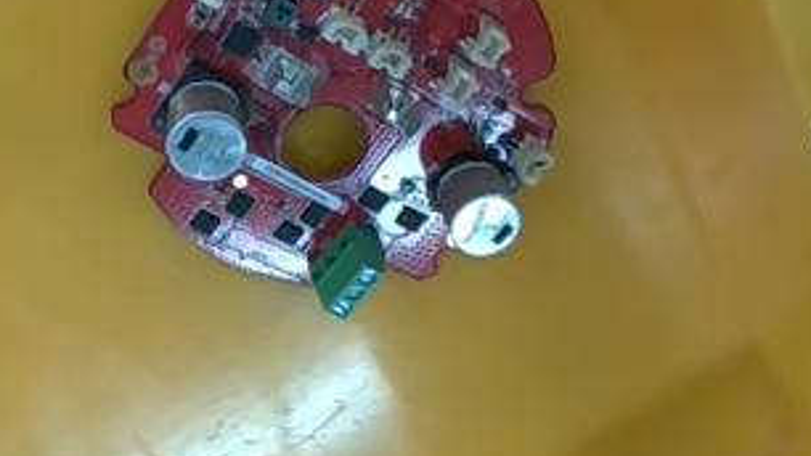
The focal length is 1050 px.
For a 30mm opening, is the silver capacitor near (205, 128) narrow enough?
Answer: Yep.
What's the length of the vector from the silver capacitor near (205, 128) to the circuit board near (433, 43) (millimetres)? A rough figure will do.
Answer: Around 51mm.
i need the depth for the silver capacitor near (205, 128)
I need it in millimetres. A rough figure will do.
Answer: Around 205mm.
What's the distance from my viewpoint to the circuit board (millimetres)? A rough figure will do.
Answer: Around 217mm.
